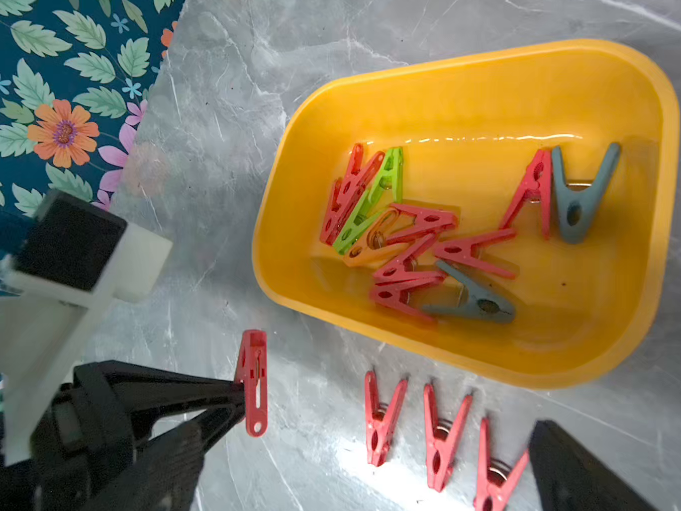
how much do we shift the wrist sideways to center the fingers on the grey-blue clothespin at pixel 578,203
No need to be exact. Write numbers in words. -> Right: thirteen centimetres
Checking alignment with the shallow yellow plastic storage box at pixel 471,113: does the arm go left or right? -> Right
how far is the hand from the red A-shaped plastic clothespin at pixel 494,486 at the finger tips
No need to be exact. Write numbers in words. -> Fourteen centimetres
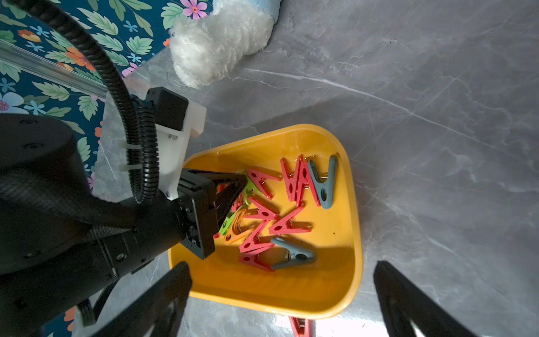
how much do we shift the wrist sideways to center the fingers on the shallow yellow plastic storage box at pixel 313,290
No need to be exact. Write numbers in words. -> Right: four centimetres
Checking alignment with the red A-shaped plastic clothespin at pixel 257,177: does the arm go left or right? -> Left
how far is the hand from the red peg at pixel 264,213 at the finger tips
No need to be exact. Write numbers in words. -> Sixteen centimetres
